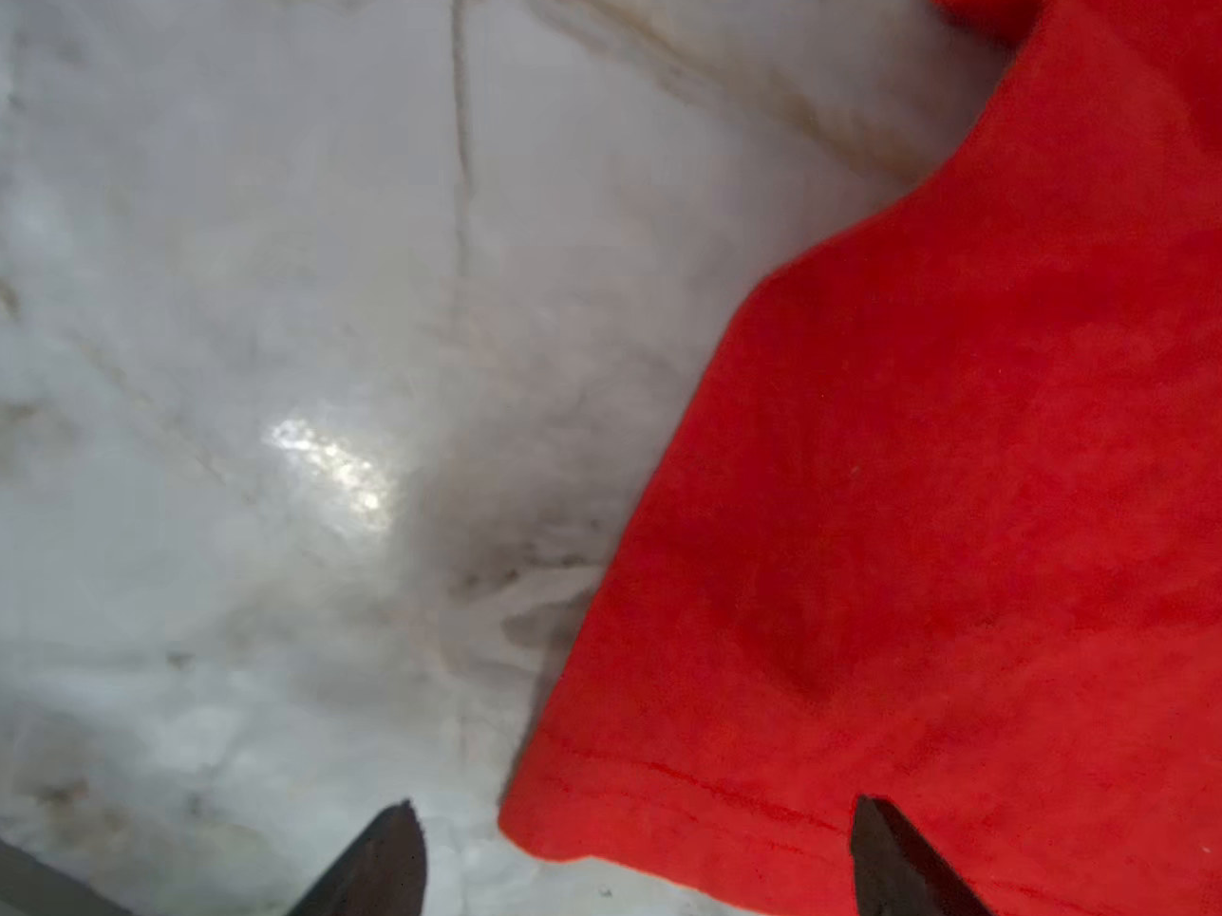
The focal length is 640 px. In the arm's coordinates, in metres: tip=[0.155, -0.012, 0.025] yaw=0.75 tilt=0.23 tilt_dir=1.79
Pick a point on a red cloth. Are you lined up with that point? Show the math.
Red cloth: at (1091, 551)
Going straight down, the gripper lands at: (620, 742)
Error right in the image ≈ 0.084 m
Error up in the image ≈ 0.032 m
Image right, in the arm's axes = (cos(yaw), sin(yaw)) = (cos(0.75), sin(0.75)) = (0.732, 0.682)
Image up, in the arm's axes = (-sin(yaw), cos(yaw)) = (-0.682, 0.732)
Move = error right · image right + error up · image up = 0.084 · (0.732, 0.682) + 0.032 · (-0.682, 0.732) = (0.040, 0.081) m
Target = tip + move = (0.155, -0.012) + (0.040, 0.081) = (0.195, 0.069) m
Length of the move = √(0.040² + 0.081²) = 0.090 m
Lined up (within 0.02 m)? 0.090 ≥ 0.02, so no
